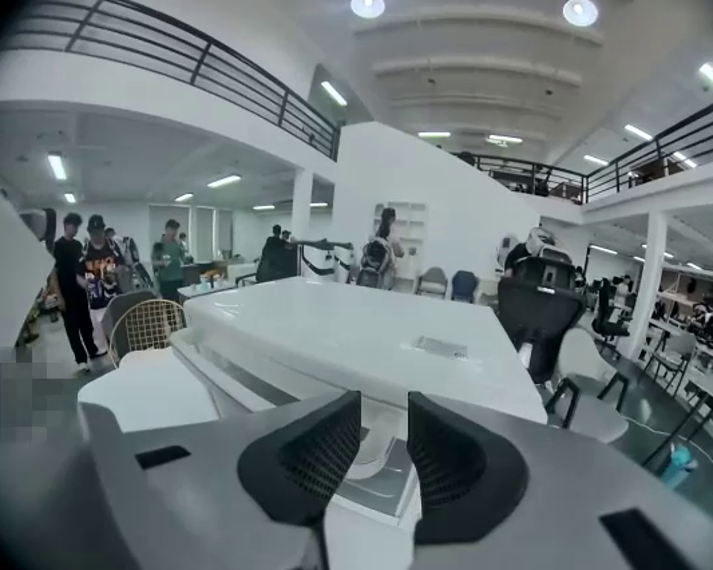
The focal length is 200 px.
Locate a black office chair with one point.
(537, 308)

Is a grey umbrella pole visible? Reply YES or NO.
NO

